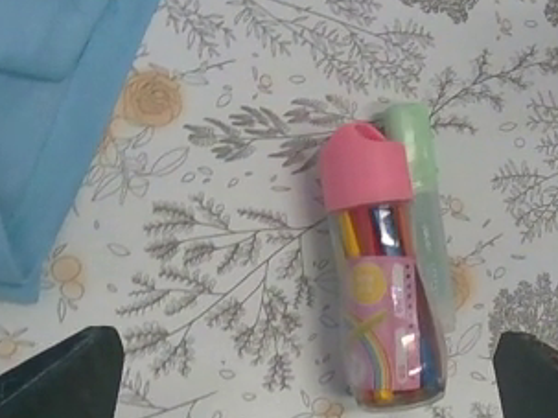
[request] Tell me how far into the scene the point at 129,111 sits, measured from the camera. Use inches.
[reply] About 13.5 in.
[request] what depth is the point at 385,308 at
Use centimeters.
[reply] Close to 32.1 cm.
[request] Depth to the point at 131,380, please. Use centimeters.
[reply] 32.7 cm or so.
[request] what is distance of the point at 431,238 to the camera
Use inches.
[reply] That's 14.2 in.
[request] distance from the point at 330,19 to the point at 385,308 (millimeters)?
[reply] It's about 154 mm.
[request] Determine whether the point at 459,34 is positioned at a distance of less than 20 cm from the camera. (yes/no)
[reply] no
